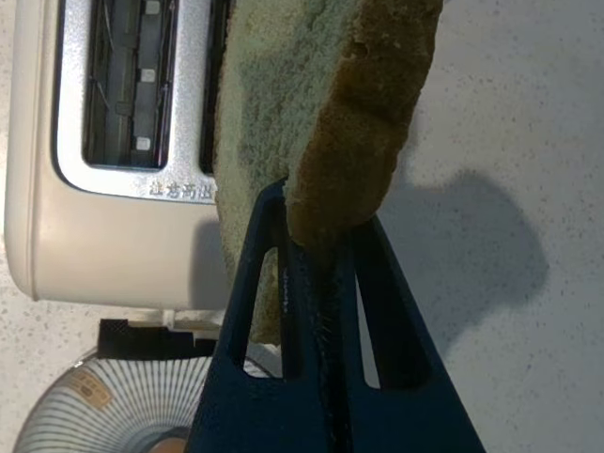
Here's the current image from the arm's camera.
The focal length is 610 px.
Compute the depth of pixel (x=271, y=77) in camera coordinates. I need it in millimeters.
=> ~127mm
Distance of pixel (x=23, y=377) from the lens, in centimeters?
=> ~36.7cm
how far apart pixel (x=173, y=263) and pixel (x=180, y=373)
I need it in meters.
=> ~0.183m
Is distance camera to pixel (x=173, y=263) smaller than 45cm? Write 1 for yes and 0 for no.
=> 1
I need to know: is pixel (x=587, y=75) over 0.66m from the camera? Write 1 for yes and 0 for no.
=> 0
